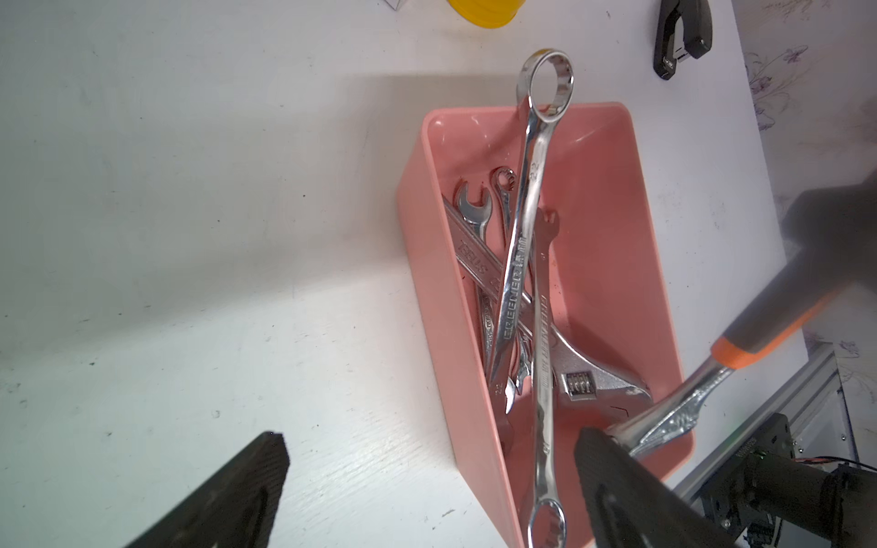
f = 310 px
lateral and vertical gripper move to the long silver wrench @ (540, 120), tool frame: right 6.1 cm, then up 8.0 cm
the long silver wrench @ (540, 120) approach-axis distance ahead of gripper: 13.2 cm
